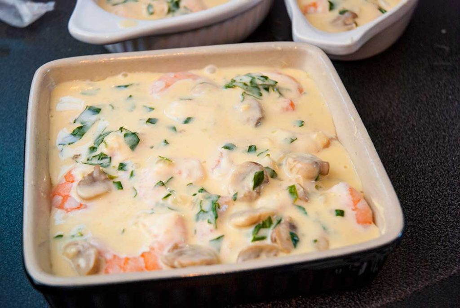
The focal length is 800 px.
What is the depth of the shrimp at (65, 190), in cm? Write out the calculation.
Edge pixels: (67, 172), (82, 208)
True size ~ 2.6 cm
Size in pixels = sqrt((82 - 67)**2 + (208 - 172)**2) = 39 px
Depth = focal length * true size / size in pixels = 800 * 2.6 / 39 = 53.3 cm
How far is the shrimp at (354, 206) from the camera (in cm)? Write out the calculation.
Edge pixels: (336, 184), (373, 223)
True size ~ 3.5 cm
Size in pixels = sqrt((373 - 336)**2 + (223 - 184)**2) = 54 px
Depth = focal length * true size / size in pixels = 800 * 3.5 / 54 = 51.9 cm
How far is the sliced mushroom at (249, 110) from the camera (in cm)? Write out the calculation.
Edge pixels: (252, 97), (252, 126)
True size ~ 2.1 cm
Size in pixels = 126 - 97 = 29 px
Depth = focal length * true size / size in pixels = 800 * 2.1 / 29 = 57.9 cm
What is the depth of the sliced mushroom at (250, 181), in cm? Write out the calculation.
Edge pixels: (229, 181), (268, 181)
True size ~ 2.5 cm
Size in pixels = 268 - 229 = 39 px
Depth = focal length * true size / size in pixels = 800 * 2.5 / 39 = 51.3 cm
